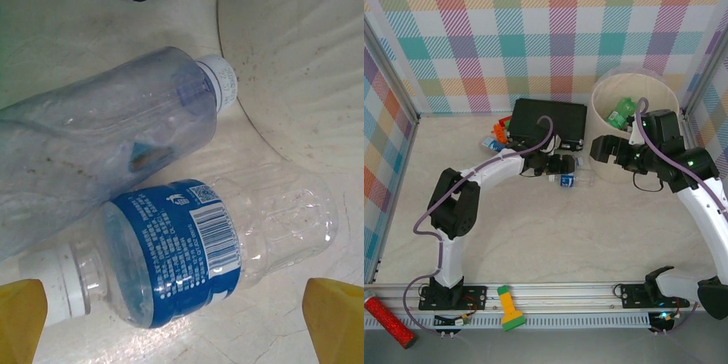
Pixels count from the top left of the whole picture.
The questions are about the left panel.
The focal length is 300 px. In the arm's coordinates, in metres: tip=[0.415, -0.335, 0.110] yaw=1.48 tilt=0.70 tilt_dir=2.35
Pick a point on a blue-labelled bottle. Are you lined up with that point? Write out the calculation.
Blue-labelled bottle: at (183, 258)
Spot straight below the gripper: (146, 279)
Error right in the image ~ 0.015 m
Error up in the image ~ 0.006 m
Image right, in the arm's axes = (cos(yaw), sin(yaw)) = (cos(1.48), sin(1.48)) = (0.091, 0.996)
Image up, in the arm's axes = (-sin(yaw), cos(yaw)) = (-0.996, 0.091)
Move = error right * image right + error up * image up = 0.015 * (0.091, 0.996) + 0.006 * (-0.996, 0.091) = (-0.005, 0.015) m
Target = tip + move = (0.415, -0.335) + (-0.005, 0.015) = (0.410, -0.320) m
Distance to move = sqrt((-0.005)**2 + 0.015**2) = 0.016 m
Lined up (within 0.02 m)? 0.016 < 0.02, so yes
